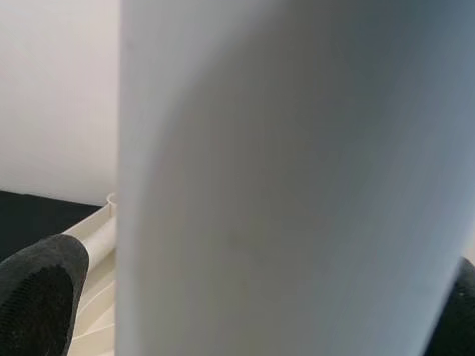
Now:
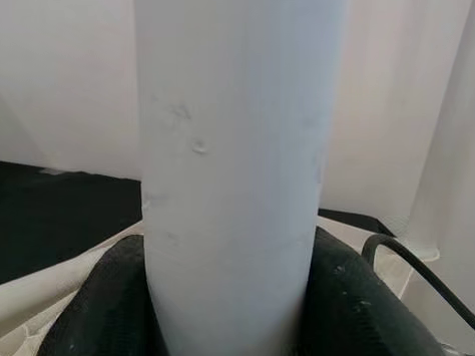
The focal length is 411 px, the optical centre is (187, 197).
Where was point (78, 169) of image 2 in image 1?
out of view
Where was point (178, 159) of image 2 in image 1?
moved
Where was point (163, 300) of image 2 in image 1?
moved
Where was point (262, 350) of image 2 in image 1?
moved
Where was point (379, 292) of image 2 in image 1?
on the gripper
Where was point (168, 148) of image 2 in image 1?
moved
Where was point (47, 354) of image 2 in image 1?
on the gripper
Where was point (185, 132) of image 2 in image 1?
moved
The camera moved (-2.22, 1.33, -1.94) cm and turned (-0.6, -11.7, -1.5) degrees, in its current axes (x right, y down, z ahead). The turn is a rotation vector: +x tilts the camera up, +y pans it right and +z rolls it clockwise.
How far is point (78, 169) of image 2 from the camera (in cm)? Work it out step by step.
In image 1: out of view, so can't triangulate
Estimated depth ≈ 86.3 cm
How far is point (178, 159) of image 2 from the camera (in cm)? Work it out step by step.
In image 1: it moved, so can't triangulate
Estimated depth ≈ 6.2 cm
